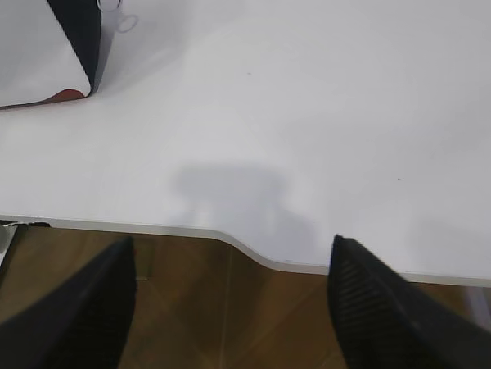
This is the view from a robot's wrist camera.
Before grasping the bag located at <36, 47>, what lateral and vertical alignment move is needed?
[A] 6.8 inches left, 1.3 inches down
[B] 6.8 inches right, 1.3 inches up
[C] 6.8 inches left, 1.3 inches up
[D] 6.8 inches right, 1.3 inches down
Answer: C
Distance from the jaw tips to the bag located at <36, 47> along the approach axis?
[A] 5.7 inches
[B] 22.8 inches
[C] 11.4 inches
Answer: C
